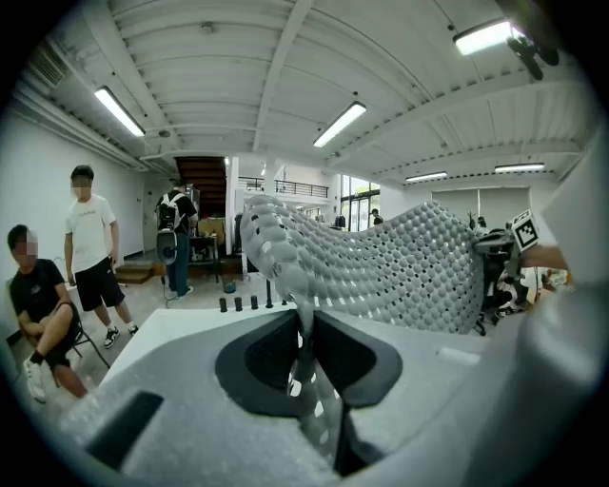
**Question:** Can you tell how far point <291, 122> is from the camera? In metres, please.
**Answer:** 1.985 m.

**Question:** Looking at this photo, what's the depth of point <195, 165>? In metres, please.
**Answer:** 2.672 m or so.

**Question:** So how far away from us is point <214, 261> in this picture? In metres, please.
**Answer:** Looks like 2.445 m.

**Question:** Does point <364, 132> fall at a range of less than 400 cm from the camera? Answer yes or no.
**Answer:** Yes

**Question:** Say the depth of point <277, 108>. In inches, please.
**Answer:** Close to 64.9 in.

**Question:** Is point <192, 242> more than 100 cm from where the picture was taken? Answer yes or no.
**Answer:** Yes

